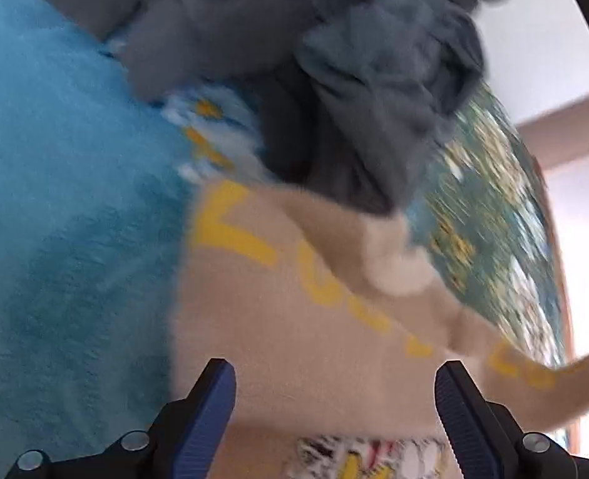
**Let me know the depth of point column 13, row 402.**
132 millimeters

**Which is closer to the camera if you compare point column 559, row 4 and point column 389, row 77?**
point column 389, row 77

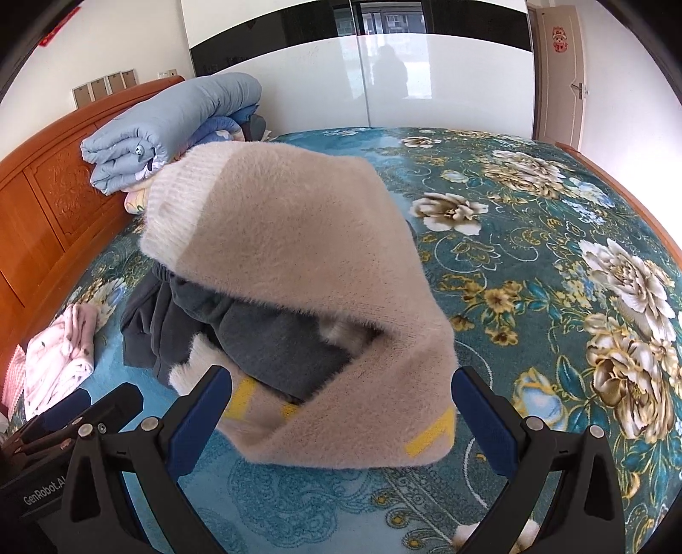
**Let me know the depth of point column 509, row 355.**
247 millimeters

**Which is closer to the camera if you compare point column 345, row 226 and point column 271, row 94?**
point column 345, row 226

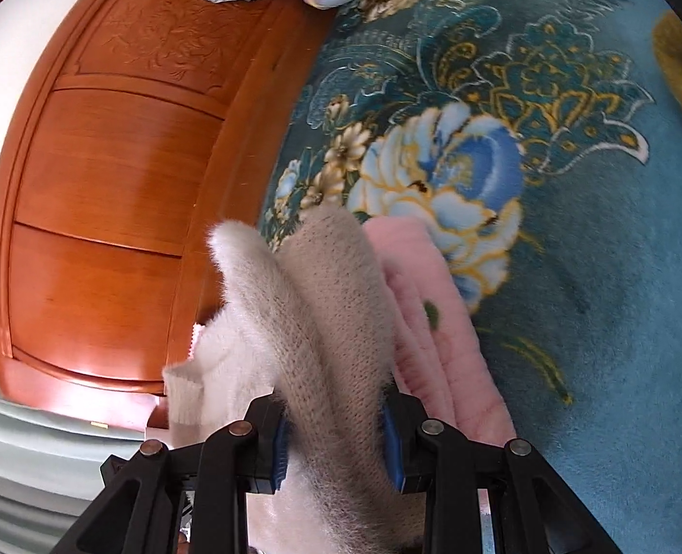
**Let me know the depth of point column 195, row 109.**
410 millimeters

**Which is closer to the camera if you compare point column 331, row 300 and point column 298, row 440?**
point column 298, row 440

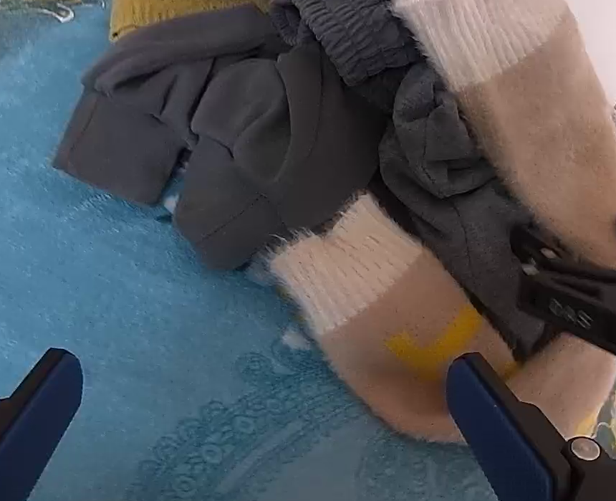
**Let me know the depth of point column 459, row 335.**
247 millimeters

